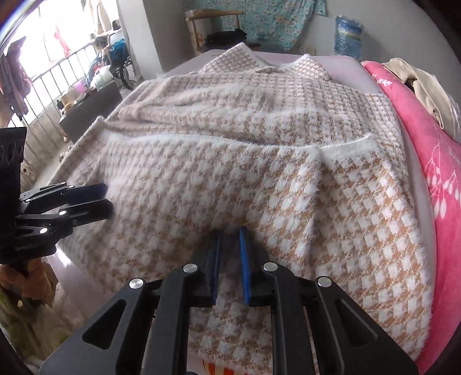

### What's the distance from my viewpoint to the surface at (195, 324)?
8.6cm.

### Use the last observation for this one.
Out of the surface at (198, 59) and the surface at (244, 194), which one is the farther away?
The surface at (198, 59).

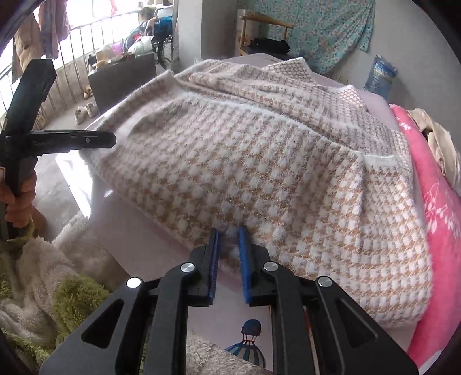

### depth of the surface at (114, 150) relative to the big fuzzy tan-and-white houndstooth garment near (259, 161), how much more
2.8cm.

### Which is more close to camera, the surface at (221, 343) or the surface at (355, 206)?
The surface at (221, 343).

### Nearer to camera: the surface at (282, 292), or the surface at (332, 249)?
The surface at (282, 292).

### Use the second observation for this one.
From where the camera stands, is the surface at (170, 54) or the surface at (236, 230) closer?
The surface at (236, 230).

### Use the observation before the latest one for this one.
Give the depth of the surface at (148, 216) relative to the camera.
11.8cm.

